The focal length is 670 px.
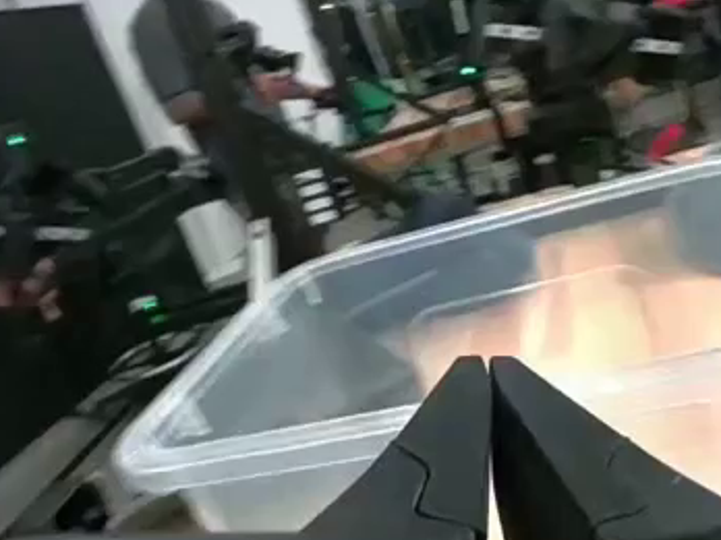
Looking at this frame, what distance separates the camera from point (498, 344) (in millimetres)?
365

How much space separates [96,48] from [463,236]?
3.310 meters

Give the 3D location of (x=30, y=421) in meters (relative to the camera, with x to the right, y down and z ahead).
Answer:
(-1.277, 0.591, 2.766)

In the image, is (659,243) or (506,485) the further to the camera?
(659,243)

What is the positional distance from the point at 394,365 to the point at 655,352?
144mm

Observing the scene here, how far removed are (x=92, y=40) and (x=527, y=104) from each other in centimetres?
304.5

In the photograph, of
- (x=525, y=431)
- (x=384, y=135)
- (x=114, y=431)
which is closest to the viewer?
(x=525, y=431)

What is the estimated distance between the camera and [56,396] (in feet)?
9.624

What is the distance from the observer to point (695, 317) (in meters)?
0.335

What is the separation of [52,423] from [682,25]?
2.899 m

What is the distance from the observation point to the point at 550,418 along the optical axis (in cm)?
8.2

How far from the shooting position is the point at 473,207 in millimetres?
730

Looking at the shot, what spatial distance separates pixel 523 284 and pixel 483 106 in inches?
58.54

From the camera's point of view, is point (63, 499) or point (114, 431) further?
point (114, 431)

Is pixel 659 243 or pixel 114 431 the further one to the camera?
pixel 114 431

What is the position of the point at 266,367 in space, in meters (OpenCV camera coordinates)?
(-0.043, 0.046, 0.323)

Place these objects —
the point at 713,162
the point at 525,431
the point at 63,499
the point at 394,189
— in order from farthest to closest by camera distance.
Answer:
the point at 394,189 → the point at 63,499 → the point at 713,162 → the point at 525,431

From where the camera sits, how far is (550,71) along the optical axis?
0.534 metres

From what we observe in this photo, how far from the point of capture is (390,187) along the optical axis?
2.488ft

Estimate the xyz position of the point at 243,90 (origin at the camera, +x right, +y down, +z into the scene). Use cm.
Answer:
(-12.7, -19.9, 76.7)

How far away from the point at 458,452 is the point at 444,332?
0.301m

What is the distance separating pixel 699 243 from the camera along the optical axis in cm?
31.8

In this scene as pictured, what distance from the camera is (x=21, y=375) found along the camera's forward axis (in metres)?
2.787
